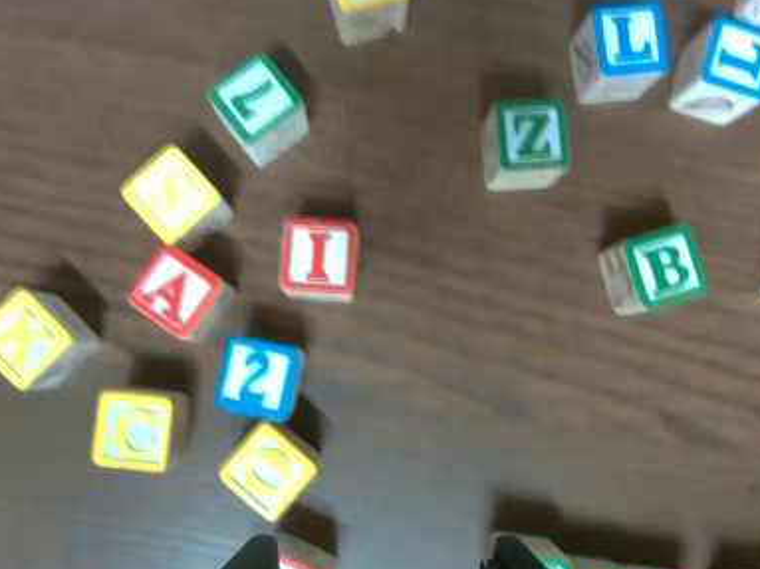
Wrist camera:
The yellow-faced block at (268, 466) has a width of 3.1 centimeters.
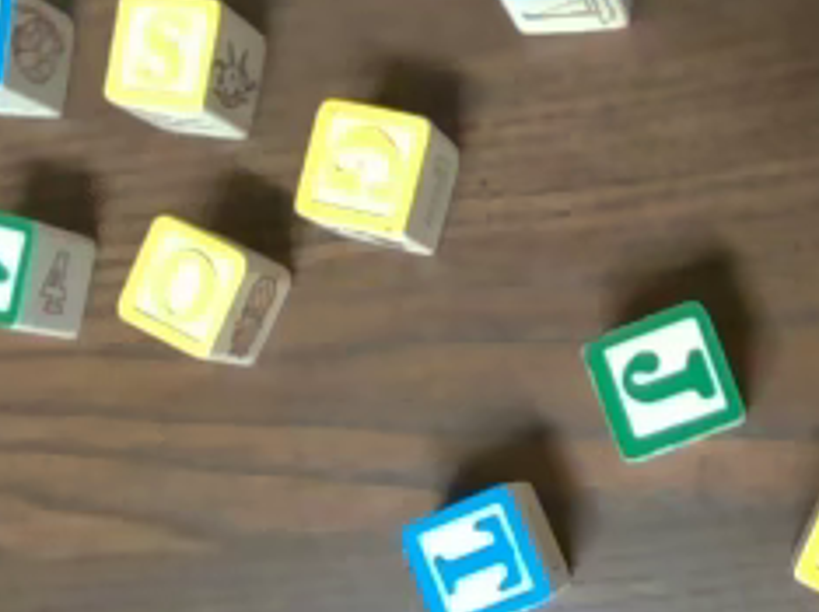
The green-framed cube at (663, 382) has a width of 3.0 centimeters.
